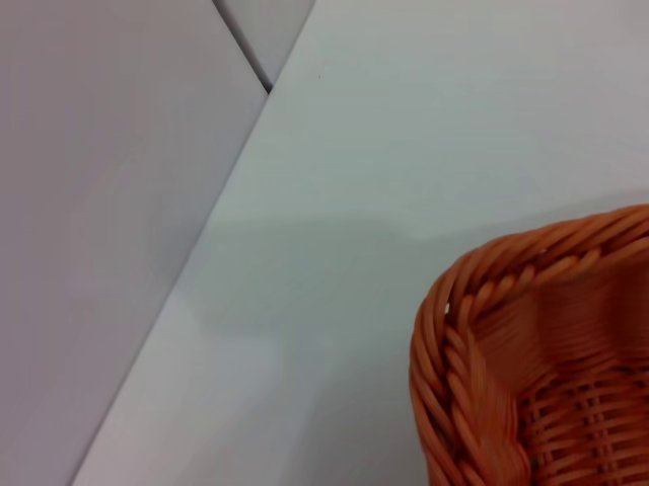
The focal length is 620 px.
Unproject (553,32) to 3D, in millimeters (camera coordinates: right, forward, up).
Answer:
(120, 318, 109)

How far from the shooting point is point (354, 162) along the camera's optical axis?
0.33 meters

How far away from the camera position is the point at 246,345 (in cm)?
31.6

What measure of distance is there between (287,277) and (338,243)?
0.03 metres

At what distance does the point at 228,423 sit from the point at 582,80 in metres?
0.24

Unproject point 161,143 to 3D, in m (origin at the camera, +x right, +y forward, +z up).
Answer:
(-0.073, 0.292, 0.048)

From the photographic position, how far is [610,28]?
1.016ft

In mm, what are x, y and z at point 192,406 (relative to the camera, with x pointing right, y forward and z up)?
(-64, 316, -82)

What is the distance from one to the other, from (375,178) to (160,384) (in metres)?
0.15

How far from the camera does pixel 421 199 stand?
1.014ft

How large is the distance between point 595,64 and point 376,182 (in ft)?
0.40

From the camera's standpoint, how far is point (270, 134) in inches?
13.40

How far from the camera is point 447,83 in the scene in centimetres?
32.4

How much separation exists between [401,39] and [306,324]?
16.3 cm

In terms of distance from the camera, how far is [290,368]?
1.012ft

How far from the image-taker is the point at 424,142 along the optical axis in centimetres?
31.8

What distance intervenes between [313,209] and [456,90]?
96 mm

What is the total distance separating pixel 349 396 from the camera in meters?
0.30
